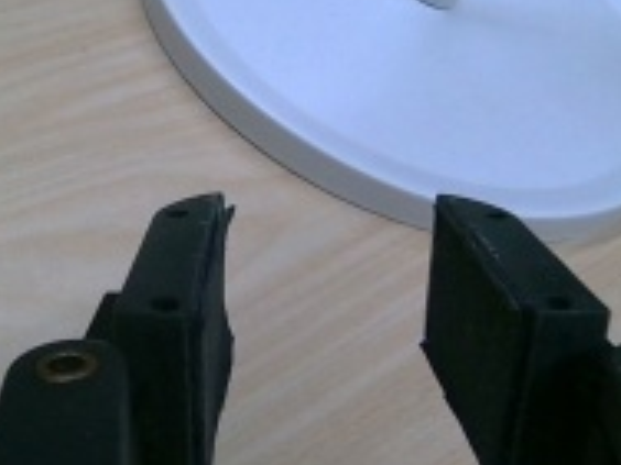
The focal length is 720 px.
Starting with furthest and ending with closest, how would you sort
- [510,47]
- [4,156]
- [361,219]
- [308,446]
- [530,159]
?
[510,47] > [530,159] > [361,219] > [4,156] > [308,446]

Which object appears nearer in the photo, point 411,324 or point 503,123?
point 411,324

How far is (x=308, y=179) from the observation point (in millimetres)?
206

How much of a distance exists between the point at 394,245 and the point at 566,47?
0.414 feet

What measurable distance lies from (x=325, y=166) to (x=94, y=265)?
7.0 centimetres

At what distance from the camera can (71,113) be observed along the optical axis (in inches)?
7.70

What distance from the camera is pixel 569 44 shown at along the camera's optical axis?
0.28 meters

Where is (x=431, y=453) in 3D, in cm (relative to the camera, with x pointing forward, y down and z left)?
(16.8, 5.2, -2.8)

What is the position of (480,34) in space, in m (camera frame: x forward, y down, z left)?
(0.262, -0.071, -0.061)

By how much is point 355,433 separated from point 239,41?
12.2 cm

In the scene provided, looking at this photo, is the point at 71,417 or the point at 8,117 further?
the point at 8,117

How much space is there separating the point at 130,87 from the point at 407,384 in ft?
0.38

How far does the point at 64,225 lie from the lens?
0.570 feet

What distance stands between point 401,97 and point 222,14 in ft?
0.20

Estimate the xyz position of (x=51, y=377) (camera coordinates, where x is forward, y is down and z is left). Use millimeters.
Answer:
(71, 15, 26)

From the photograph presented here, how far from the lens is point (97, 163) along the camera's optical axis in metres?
0.19

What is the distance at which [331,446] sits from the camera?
161mm

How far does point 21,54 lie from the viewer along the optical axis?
0.666 ft

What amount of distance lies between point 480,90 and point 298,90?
0.218 feet

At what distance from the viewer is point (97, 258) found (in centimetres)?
17.1

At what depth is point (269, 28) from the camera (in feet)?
0.74

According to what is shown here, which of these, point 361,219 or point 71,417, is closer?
point 71,417

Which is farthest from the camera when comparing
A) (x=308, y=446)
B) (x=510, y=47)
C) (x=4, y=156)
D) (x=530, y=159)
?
(x=510, y=47)
